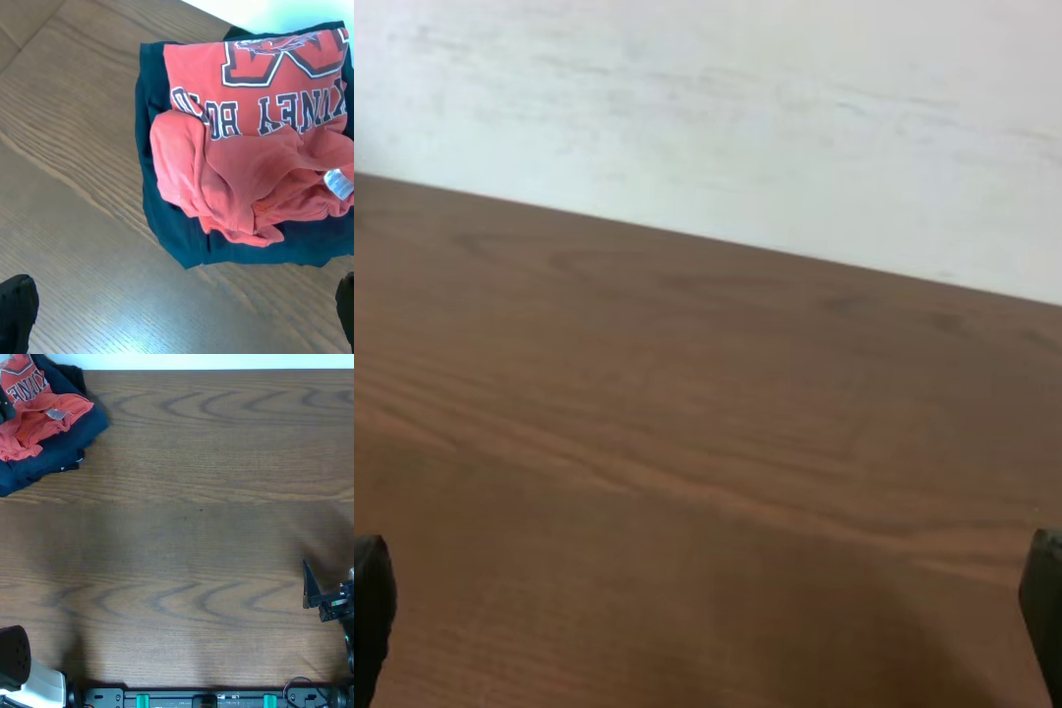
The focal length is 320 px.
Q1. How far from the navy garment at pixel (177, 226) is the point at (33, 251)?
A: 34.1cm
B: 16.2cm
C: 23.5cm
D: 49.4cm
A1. C

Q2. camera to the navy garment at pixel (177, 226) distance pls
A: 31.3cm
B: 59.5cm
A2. A

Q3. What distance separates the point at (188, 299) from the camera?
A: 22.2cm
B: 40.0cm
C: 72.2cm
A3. B

